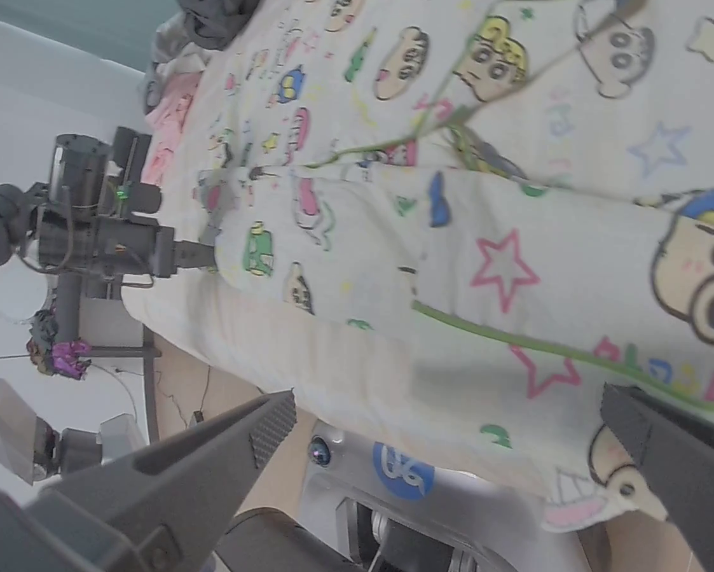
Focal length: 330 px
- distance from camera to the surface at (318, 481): 0.51 metres
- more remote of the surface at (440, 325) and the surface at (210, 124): the surface at (210, 124)
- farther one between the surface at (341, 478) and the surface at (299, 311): the surface at (341, 478)
